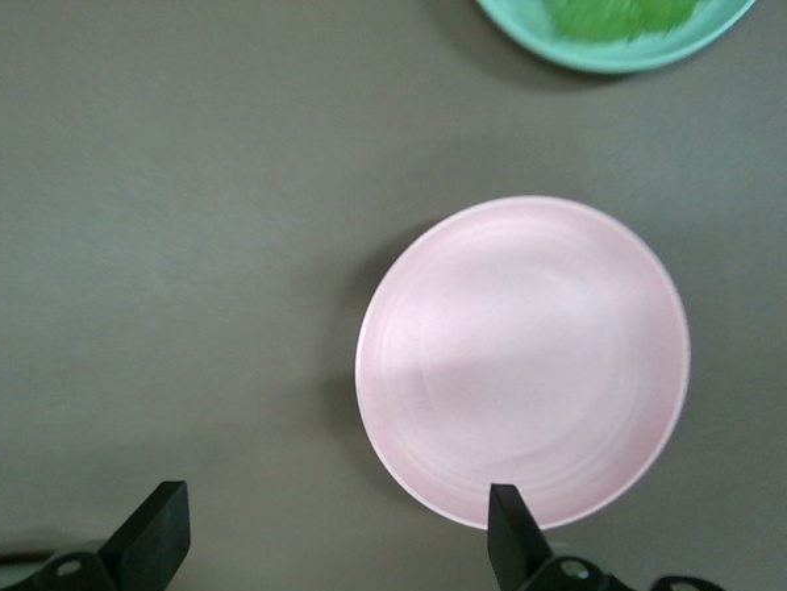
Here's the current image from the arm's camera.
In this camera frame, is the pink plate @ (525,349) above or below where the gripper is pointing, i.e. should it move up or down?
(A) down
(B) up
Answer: (B)
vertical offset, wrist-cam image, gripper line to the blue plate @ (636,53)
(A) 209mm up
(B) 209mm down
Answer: (A)
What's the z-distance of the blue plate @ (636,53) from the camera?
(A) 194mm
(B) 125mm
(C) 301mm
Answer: (C)
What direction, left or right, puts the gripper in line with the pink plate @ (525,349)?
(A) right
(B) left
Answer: (A)
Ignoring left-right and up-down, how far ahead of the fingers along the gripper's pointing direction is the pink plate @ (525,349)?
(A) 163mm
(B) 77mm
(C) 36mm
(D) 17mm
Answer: (A)
